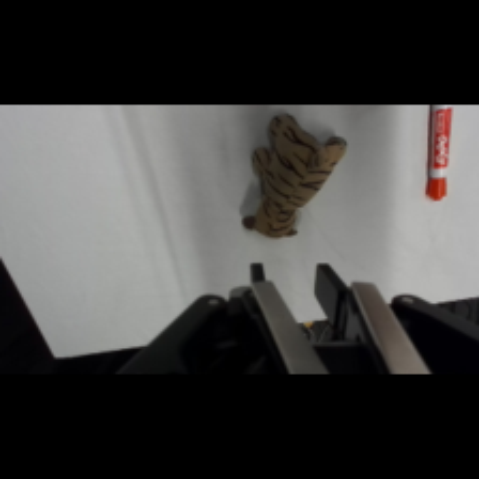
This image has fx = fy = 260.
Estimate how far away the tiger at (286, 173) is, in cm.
32.0
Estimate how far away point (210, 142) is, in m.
0.324
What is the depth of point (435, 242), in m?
0.364
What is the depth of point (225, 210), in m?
0.354
